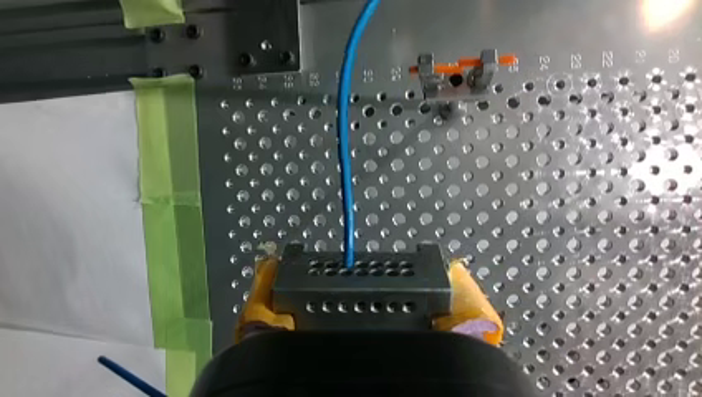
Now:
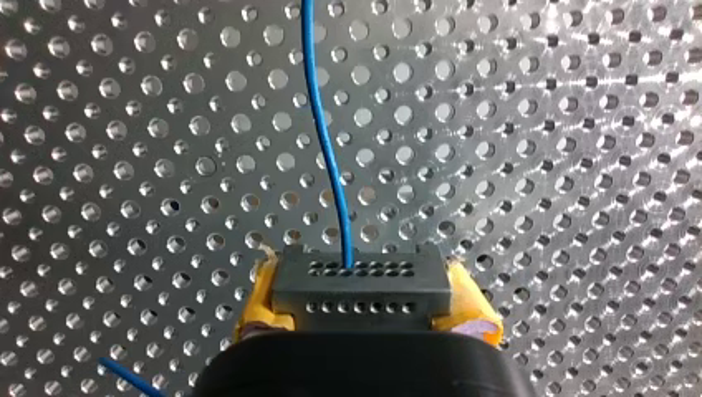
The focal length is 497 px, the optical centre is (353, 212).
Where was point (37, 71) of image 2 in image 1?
hidden
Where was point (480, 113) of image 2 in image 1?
[599, 332]
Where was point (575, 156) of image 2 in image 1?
[672, 368]
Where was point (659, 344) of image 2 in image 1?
out of view
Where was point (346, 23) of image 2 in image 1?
[504, 269]
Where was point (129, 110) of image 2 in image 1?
hidden
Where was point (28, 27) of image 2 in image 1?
hidden
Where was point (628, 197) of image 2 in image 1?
out of view
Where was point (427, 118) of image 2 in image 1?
[560, 333]
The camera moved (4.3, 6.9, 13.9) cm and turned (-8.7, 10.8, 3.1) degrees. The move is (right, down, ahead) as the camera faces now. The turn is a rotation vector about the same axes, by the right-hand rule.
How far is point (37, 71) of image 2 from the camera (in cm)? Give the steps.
In image 1: hidden, so can't triangulate
Depth by eye ≈ 23.6 cm
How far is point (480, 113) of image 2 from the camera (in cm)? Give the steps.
In image 1: (599, 332)
Lens distortion: small
Corrected for the turn = (599, 332) rotated by (8.7, -10.8, -3.1) degrees = (491, 239)
Parallax in y = 239 − 113 = 126 px
Pixels from centre = 239 − 212 = 27 px
Depth = (focal length × move down − pixels from centre × move ahead) ÷ parallax = (497 × 6.9 − 27 × 13.9) ÷ 126 = (3429.3 − 375.3) ÷ 126 = 3054 ÷ 126 = 24.2 cm
